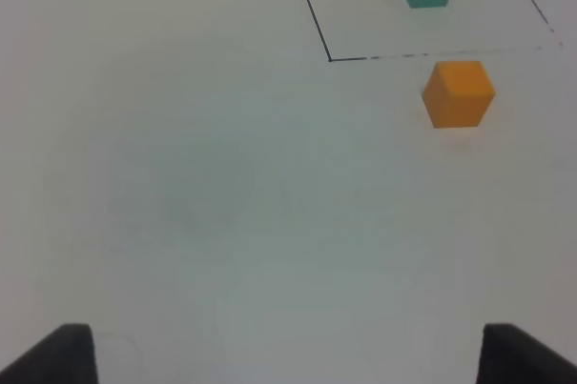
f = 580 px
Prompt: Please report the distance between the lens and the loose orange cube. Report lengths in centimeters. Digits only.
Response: 46.6

